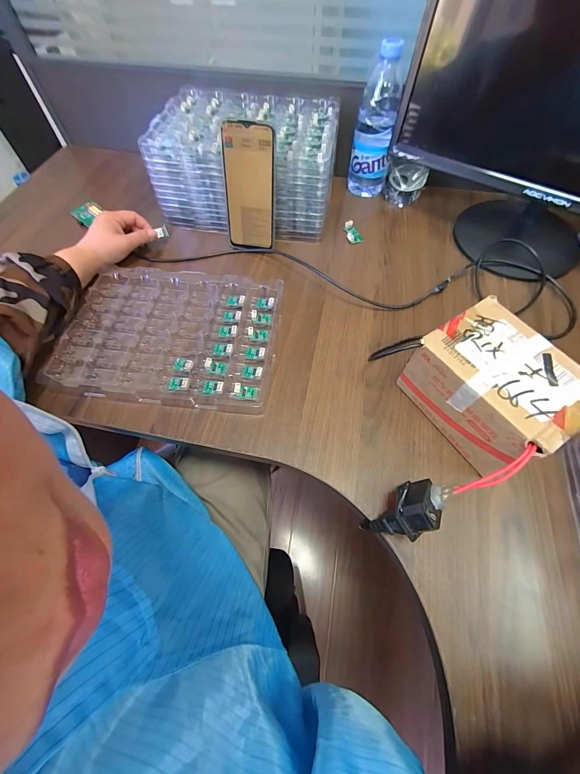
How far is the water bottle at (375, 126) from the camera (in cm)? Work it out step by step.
Edge pixels: (392, 38), (361, 197)
Physical size across the view: about 27.4 cm
Size in the image = sqrt((392 - 361)^2 + (197 - 38)^2) = 162 px
Focal length: about 300 px
Distance = focal length * physical size / size in the image = 300 * 27.4 / 162 = 50.7 cm
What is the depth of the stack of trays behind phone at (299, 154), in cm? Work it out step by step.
Edge pixels: (138, 148), (336, 148)
Physical size across the view: about 33.8 cm
Size in the image = 336 - 138 = 198 px
Distance = focal length * physical size / size in the image = 300 * 33.8 / 198 = 51.2 cm
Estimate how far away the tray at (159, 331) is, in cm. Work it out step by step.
Edge pixels: (57, 339), (272, 363)
Physical size across the view: about 29.5 cm
Size in the image = sqrt((272 - 57)^2 + (363 - 339)^2) = 216 px
Distance = focal length * physical size / size in the image = 300 * 29.5 / 216 = 41.0 cm
